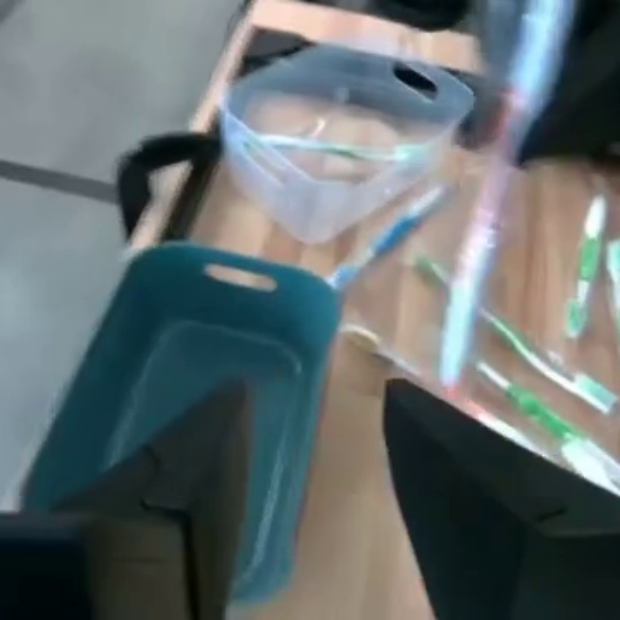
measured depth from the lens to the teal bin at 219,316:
41.0 centimetres
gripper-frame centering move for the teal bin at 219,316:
Left 4.8 centimetres; down 8.5 centimetres
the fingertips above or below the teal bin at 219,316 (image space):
Below
